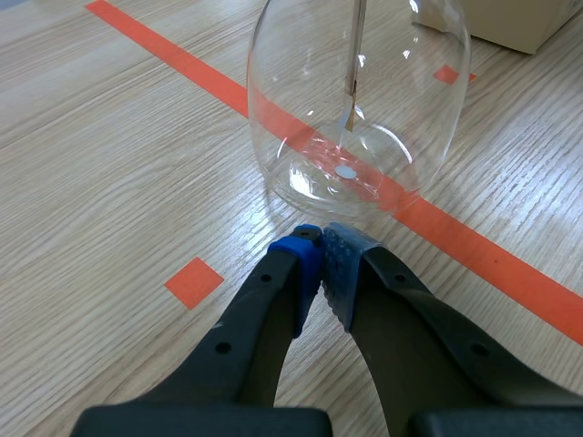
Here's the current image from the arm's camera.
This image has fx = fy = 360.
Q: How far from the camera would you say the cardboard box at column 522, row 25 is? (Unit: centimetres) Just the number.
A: 23.9
